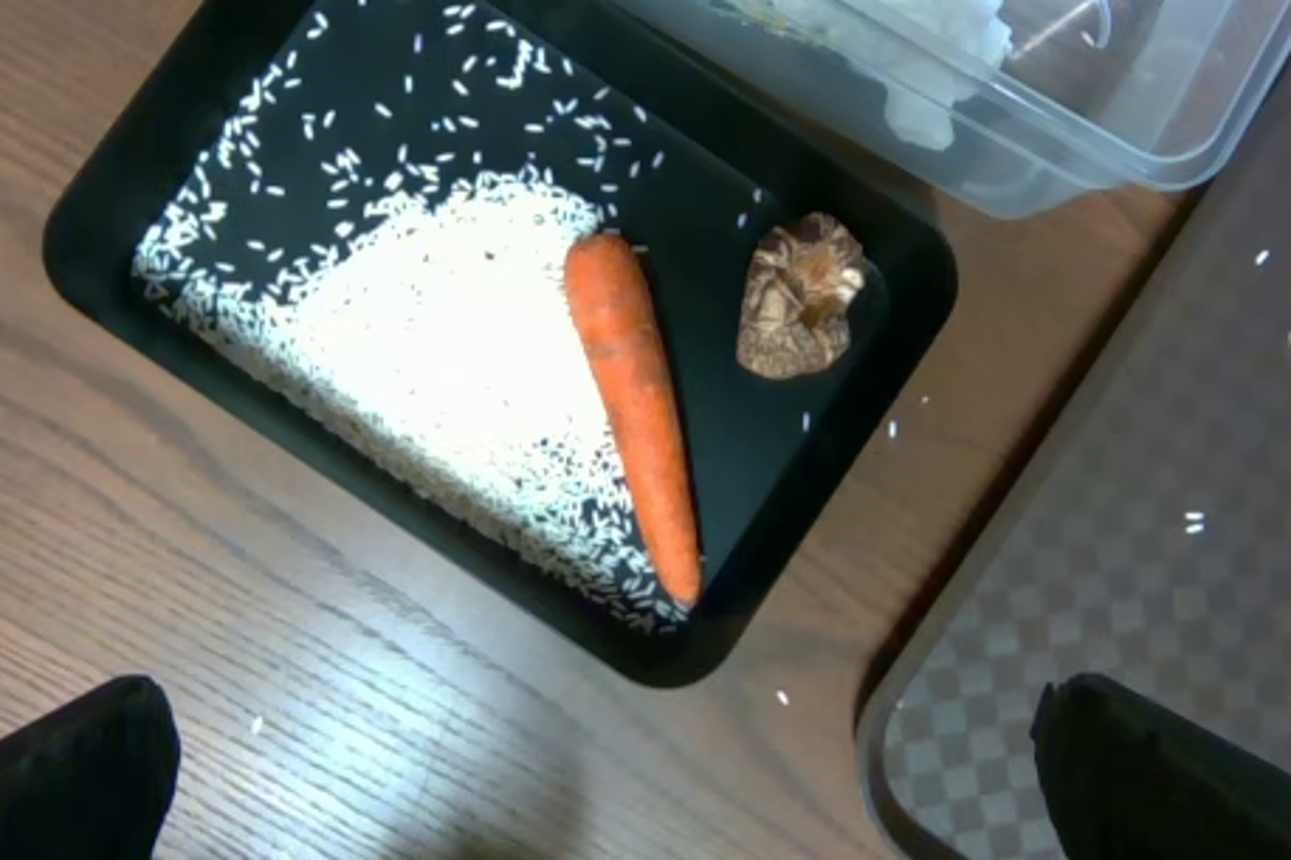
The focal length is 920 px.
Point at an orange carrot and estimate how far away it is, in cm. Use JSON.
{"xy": [635, 415], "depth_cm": 32.7}
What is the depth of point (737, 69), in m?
0.351
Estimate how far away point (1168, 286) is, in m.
0.352
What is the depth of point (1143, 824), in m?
0.080
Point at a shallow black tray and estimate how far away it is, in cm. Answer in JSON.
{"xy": [131, 218], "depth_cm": 33.7}
